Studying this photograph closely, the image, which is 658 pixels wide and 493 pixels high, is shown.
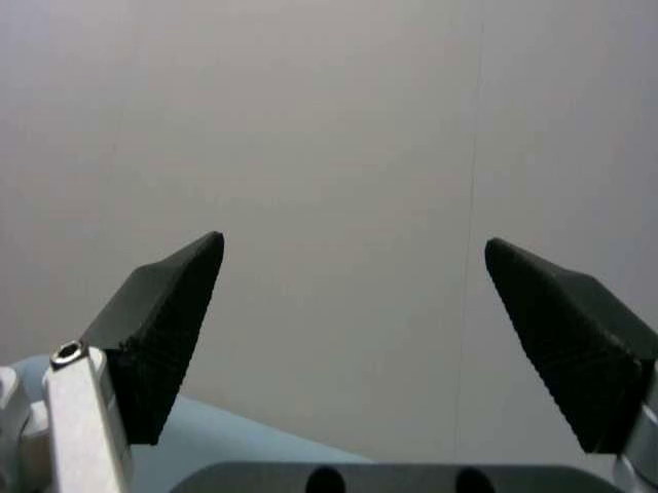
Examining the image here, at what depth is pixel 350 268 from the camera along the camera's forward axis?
90.3 centimetres

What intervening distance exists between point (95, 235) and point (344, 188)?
0.83 m

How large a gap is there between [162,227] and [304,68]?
0.57 meters

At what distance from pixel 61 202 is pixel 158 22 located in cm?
57.2

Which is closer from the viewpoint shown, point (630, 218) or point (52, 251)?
point (630, 218)

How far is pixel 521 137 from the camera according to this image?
838 mm

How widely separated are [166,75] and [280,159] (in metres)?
0.48

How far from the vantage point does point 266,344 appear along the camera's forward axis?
92.2 cm

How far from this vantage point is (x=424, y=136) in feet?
2.92

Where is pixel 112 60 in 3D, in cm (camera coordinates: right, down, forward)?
(-74.9, -49.5, 115.7)

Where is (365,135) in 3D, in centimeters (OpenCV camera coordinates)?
(10.9, -23.7, 92.7)

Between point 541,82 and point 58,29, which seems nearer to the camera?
point 541,82

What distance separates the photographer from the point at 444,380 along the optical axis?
828mm

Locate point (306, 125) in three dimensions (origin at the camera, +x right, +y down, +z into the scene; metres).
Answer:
(-0.056, -0.267, 0.967)

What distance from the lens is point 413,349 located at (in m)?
0.85

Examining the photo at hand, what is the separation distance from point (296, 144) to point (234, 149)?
0.640 ft

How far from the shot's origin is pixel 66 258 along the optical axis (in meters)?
1.10

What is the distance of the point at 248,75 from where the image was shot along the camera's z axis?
1028mm

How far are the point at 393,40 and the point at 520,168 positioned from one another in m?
0.43

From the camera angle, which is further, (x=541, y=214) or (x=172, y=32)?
(x=172, y=32)

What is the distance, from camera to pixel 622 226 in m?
0.77
